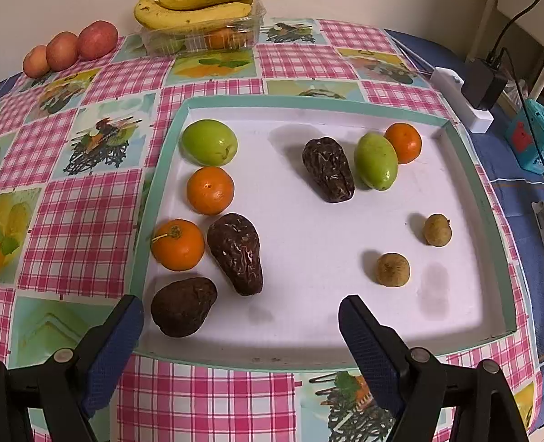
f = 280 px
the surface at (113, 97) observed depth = 29.1 centimeters
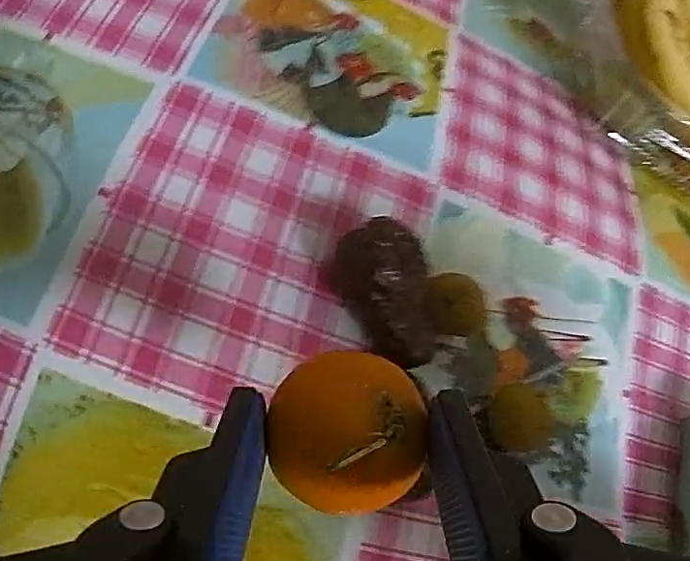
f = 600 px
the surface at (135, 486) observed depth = 17.3 centimeters
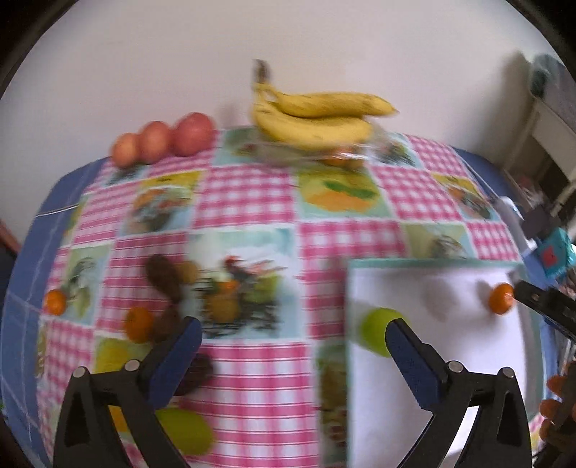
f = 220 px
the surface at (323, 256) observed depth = 22.5 centimeters
